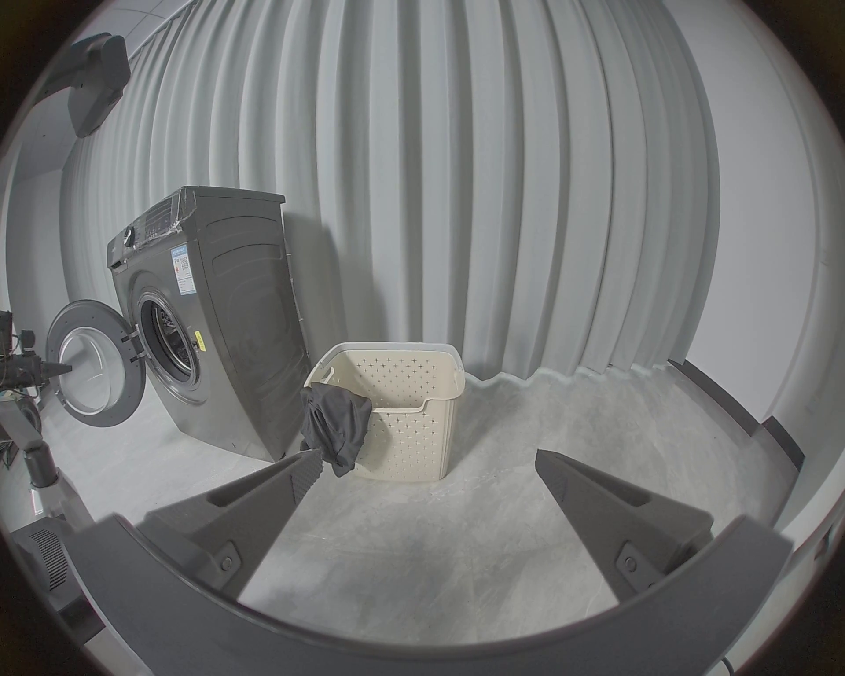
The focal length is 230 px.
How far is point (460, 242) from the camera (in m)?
0.829
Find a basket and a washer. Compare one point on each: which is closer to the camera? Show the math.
Basket: pixel (412, 383), depth ~ 74.1 cm
Washer: pixel (239, 348), depth ~ 50.8 cm
Comparison: 50.8 < 74.1
Closer to the camera: washer
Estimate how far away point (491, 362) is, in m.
1.043
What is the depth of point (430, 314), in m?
0.972
